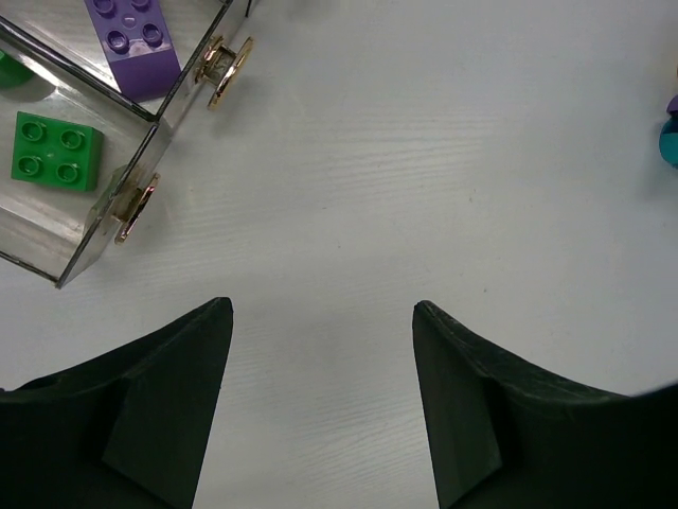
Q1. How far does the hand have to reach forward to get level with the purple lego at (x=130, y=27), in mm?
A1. 125

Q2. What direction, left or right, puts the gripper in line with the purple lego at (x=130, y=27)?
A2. left

